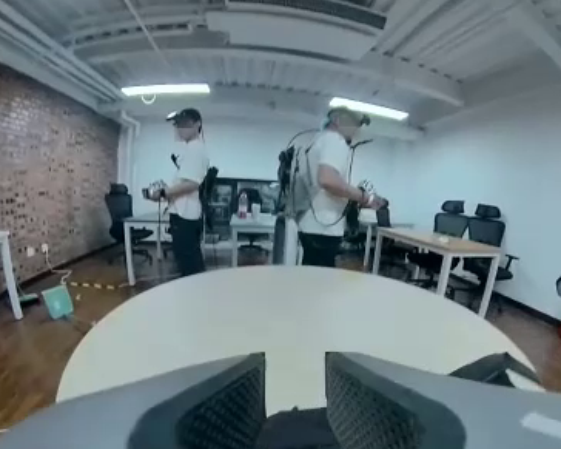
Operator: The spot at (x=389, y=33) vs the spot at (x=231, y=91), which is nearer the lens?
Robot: the spot at (x=389, y=33)
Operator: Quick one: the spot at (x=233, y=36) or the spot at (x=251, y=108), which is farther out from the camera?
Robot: the spot at (x=251, y=108)
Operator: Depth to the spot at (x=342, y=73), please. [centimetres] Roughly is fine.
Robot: roughly 322 cm
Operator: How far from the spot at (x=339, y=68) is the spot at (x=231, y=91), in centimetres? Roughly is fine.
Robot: roughly 207 cm
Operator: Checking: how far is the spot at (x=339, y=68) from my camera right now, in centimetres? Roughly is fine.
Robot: roughly 259 cm
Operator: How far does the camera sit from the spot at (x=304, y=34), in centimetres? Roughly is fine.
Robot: roughly 197 cm
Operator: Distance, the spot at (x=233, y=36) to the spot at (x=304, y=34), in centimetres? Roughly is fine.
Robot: roughly 71 cm
